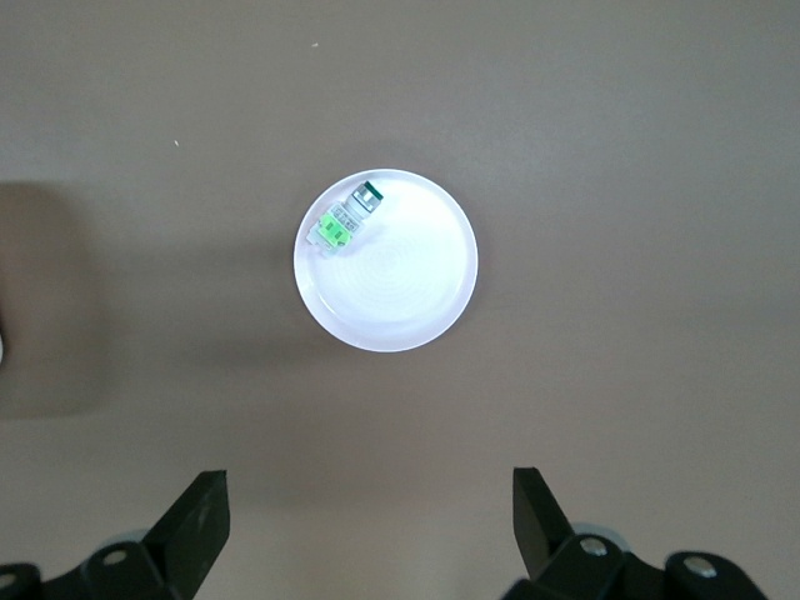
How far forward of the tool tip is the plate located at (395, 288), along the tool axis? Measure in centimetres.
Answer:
34.6 centimetres more.
